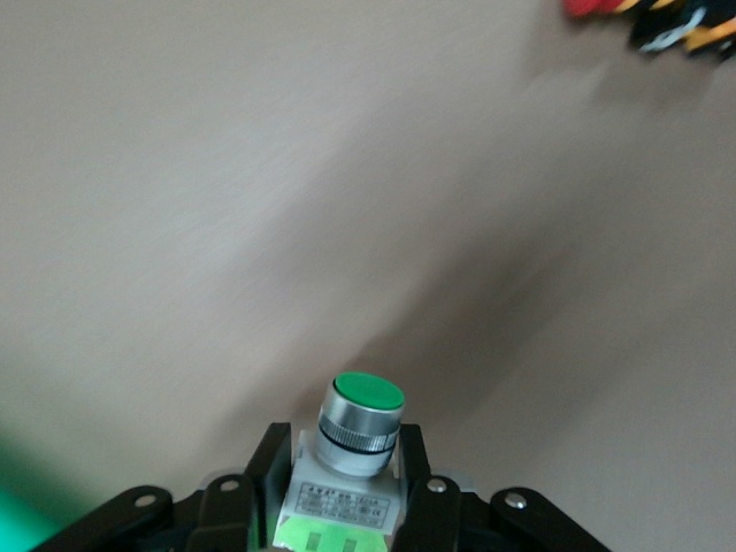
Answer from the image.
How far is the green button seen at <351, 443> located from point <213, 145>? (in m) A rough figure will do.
roughly 0.12 metres
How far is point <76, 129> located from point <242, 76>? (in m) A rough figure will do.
roughly 0.07 metres
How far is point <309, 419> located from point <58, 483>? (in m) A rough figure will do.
roughly 0.11 metres
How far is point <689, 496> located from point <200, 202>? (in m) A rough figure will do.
roughly 0.27 metres
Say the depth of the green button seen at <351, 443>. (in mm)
I'd say 135 millimetres.
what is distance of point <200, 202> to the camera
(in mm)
Roughly 180 millimetres.
